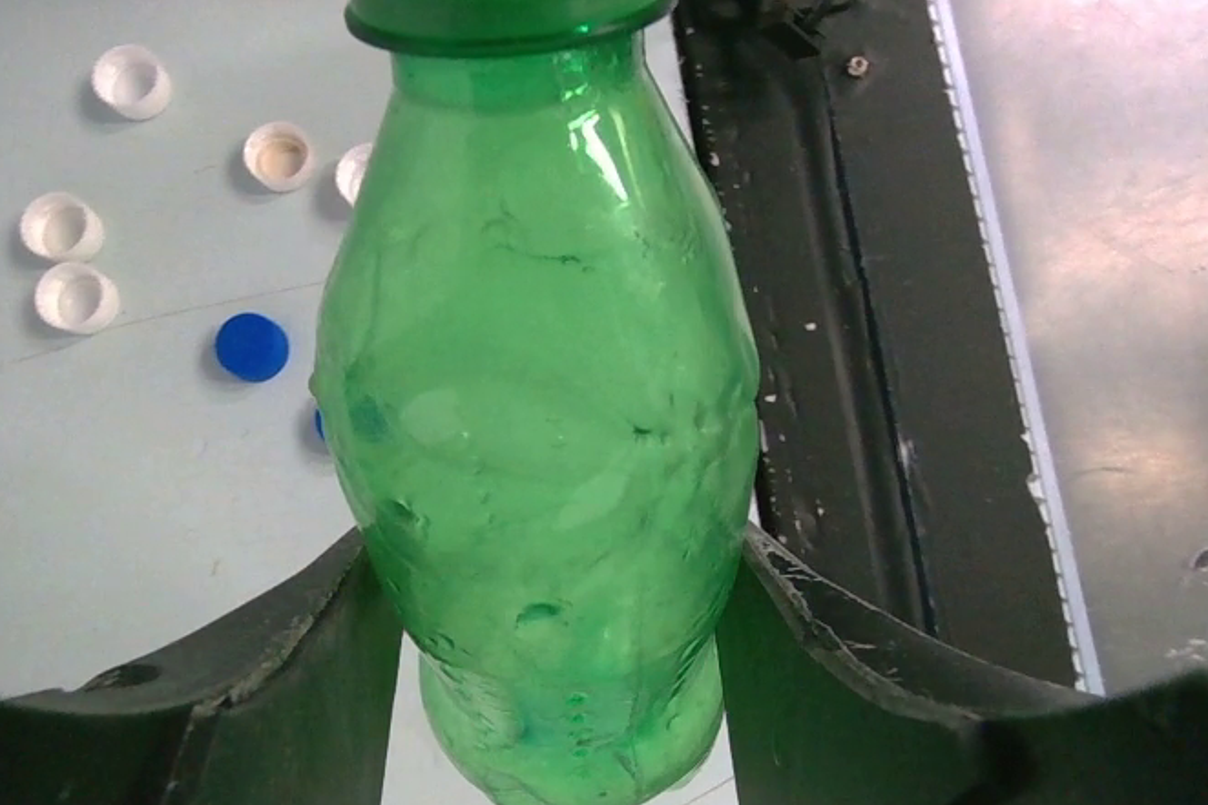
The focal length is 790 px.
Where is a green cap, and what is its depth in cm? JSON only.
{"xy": [506, 30], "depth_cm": 6.6}
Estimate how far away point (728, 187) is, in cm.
36.9
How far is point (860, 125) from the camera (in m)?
0.37
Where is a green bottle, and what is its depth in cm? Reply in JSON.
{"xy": [531, 384], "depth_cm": 8.1}
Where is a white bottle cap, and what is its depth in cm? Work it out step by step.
Location: (130, 79)
Edges: (104, 54), (159, 110)
Apparent span = √((159 - 104)² + (110 - 54)²) = 78 px
Actual span ≈ 3.6 cm
Depth = focal length × actual span / apparent span = 790 × 3.6 / 78 = 36.5 cm
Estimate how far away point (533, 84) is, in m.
0.07
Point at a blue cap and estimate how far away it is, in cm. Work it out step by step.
Location: (252, 340)
Edges: (219, 330), (286, 364)
Apparent span = √((286 - 219)² + (364 - 330)²) = 75 px
Actual span ≈ 3.3 cm
Depth = focal length × actual span / apparent span = 790 × 3.3 / 75 = 34.8 cm
